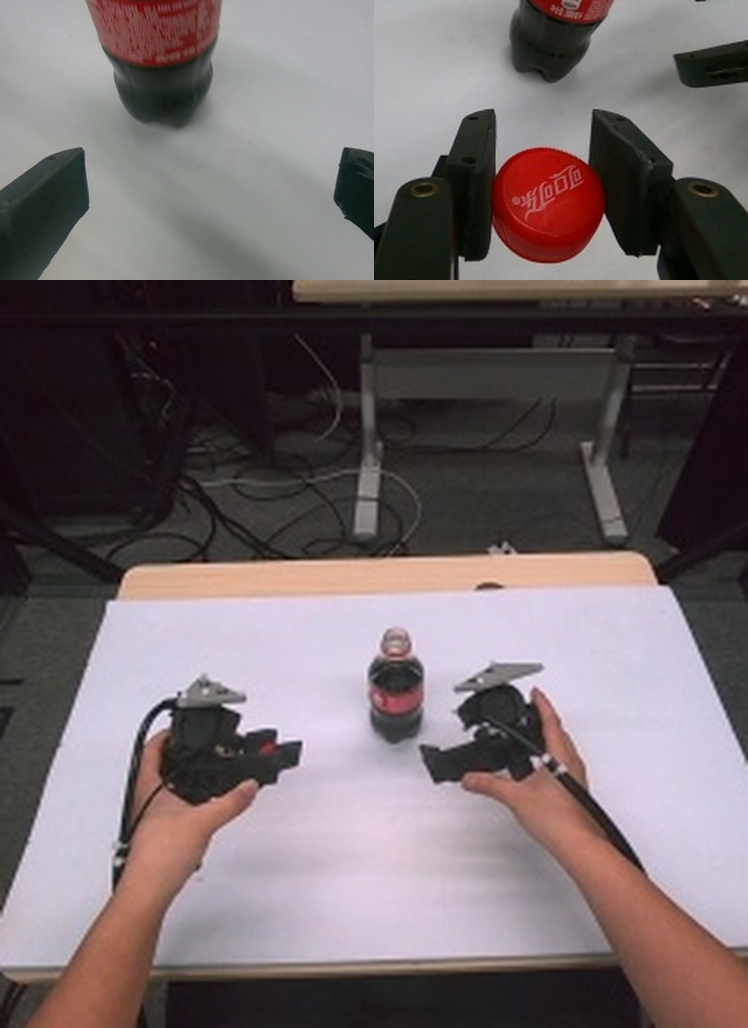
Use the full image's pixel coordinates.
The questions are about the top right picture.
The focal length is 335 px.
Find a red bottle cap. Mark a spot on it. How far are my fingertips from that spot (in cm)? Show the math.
Where the fingertips would meet: pixel (549, 157), depth ≈ 11.4 cm
Red bottle cap: pixel (549, 205), depth ≈ 8.9 cm
Forward = object depth − fingertip depth = 8.9 − 11.4 = -2.5 cm
Right of the fingertips ≈ -0.2 cm
Down from the fingertips ≈ 1.1 cm
Total distance = √(forward² + right² + down²) = √((-2.5)² + (-0.2)² + 1.1²) = 2.7 cm
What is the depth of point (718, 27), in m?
0.35
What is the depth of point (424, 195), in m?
0.07
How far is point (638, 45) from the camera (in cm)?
31.0
